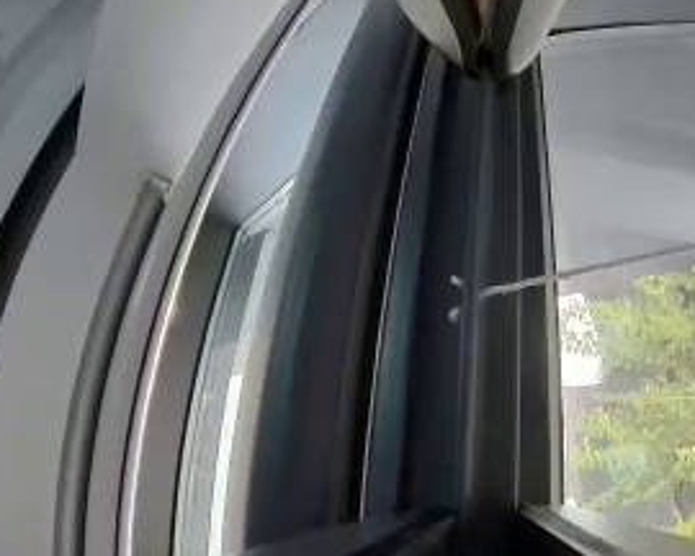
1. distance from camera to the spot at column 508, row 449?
approx. 9.9 centimetres
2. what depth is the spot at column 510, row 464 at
approx. 9.7 centimetres
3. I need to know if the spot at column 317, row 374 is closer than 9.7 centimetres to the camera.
no
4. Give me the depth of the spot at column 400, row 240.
approx. 13.8 centimetres
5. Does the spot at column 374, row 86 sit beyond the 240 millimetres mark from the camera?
no
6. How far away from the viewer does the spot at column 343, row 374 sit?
approx. 12.7 centimetres
